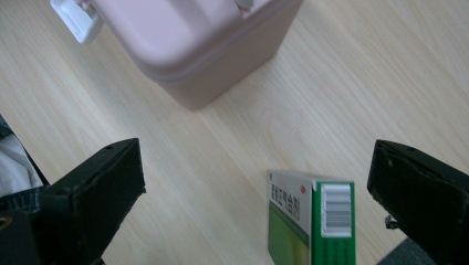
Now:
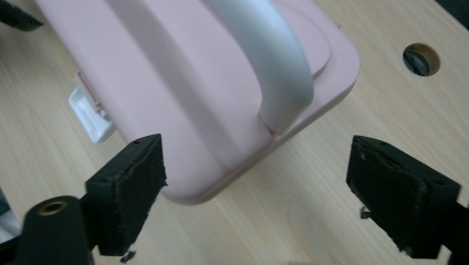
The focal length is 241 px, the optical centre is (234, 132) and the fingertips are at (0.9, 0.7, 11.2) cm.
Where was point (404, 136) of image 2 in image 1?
[382, 59]
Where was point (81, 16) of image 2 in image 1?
out of view
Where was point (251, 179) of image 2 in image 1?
[234, 97]
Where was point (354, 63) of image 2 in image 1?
out of view
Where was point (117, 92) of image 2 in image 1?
out of view
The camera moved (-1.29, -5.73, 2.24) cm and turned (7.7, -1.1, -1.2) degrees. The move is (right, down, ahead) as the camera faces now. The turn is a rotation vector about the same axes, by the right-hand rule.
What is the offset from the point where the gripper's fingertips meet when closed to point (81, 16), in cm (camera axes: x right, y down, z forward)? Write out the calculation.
Match in image 1: out of view, so can't triangulate
Estimated depth ≈ 15.1 cm
Right of the camera ≈ -9.7 cm
Down from the camera ≈ -7.4 cm
Offset = (right, down, depth) - fingertips = (-9.7, -7.4, 15.1) - (0.9, 0.7, 11.2) = (-10.6, -8.1, 3.9) cm
Is that point where the fingertips would close? no
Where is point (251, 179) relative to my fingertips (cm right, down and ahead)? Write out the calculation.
Match in image 1: (234, 97)
Lens distortion: small
Without the rotation = (234, 97) rotated by (-7.7, 1.1, 1.2) degrees = (239, 130)
Parallax in y = 130 - 179 = -49 px
Pixels from centre = 130 - 132 = -2 px
Depth = (focal length · move down - pixels from centre · move ahead) / parallax = (241 · (-5.73) - (-2) · 2.24) / (-49) = (-1380.93 - (-4.48)) / (-49) = -1376.45 / (-49) = 28.1 cm
Right of the camera = (x - centre x) · depth / focal length = (251 - 234) · 28.1 / 241 = 2.0 cm
Down from the camera = (y - centre y) · depth / focal length = (179 - 132) · 28.1 / 241 = 5.5 cm
Offset = (right, down, depth) - fingertips = (2.0, 5.5, 28.1) - (0.9, 0.7, 11.2) = (1.1, 4.8, 16.9) cm
Is that point where the fingertips would close? no
